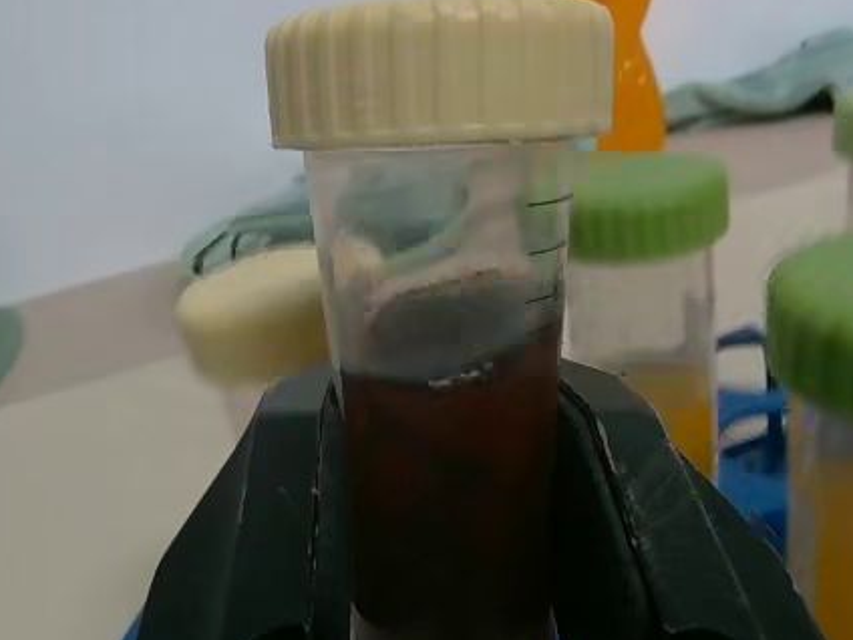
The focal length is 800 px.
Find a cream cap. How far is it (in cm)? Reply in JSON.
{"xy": [459, 69], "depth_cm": 6.3}
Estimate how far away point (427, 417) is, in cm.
7.5
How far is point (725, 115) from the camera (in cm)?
60.0
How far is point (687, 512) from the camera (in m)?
0.06
